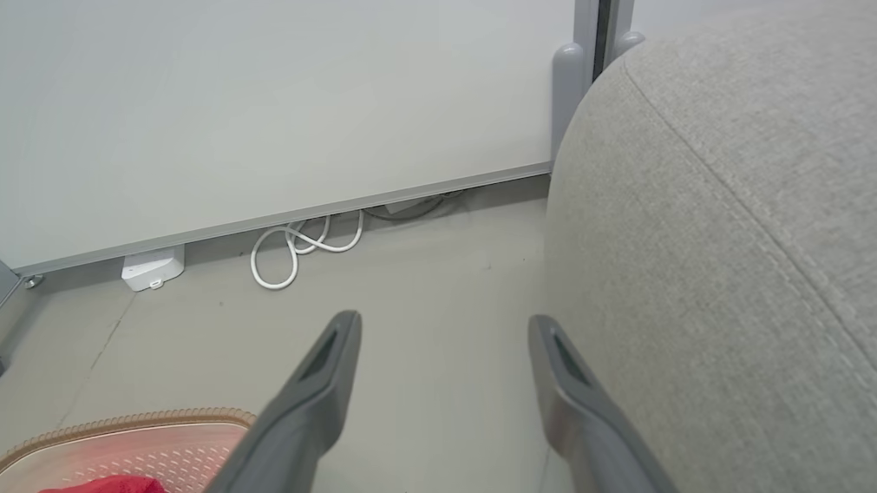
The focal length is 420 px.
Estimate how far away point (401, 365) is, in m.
0.540
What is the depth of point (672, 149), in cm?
19.7
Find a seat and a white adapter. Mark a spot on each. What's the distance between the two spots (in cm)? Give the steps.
Seat: at (764, 256), depth ≈ 14.3 cm
White adapter: at (153, 265), depth ≈ 70.7 cm
Offset in the image plane ≈ 61.3 cm
Depth offset = 70.7 - 14.3 = 56.4 cm
Straight-line distance = √(offset in the image plane² + depth offset²) = √(61.3² + 56.4²) = 83.3 cm
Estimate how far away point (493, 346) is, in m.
0.538
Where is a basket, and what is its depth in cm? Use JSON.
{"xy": [157, 428], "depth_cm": 35.5}
